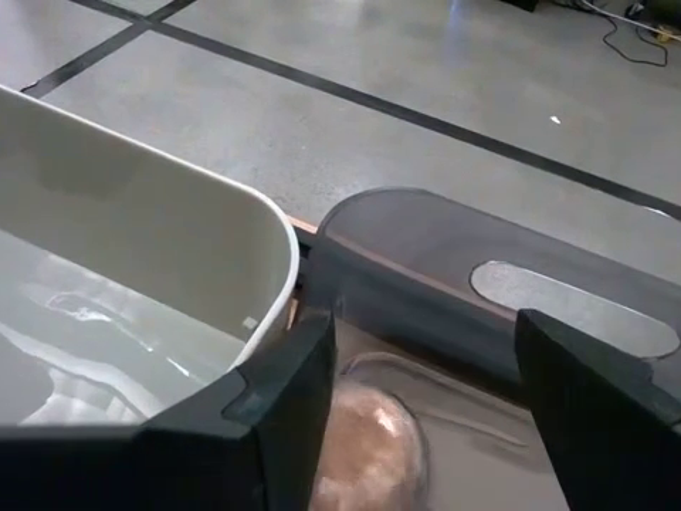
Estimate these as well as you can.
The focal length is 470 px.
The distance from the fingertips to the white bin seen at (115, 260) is 12.4 centimeters.
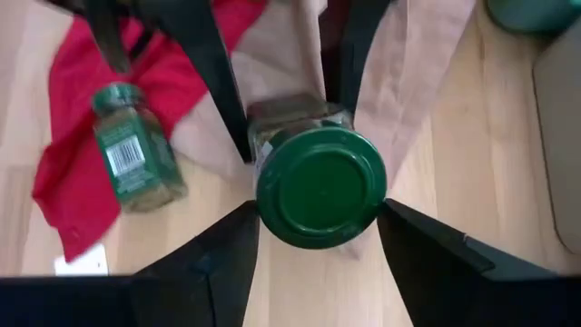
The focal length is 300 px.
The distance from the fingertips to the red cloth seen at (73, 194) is 26.7 centimeters.
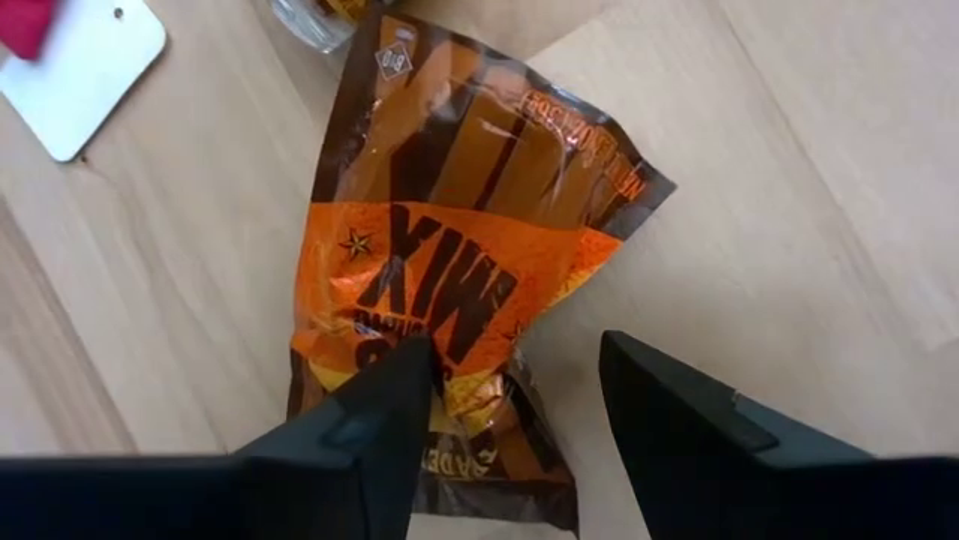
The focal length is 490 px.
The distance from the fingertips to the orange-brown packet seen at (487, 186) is 4.1 centimeters.
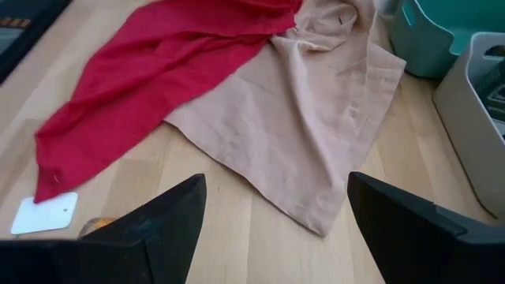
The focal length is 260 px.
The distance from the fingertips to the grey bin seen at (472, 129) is 27.2 centimeters.
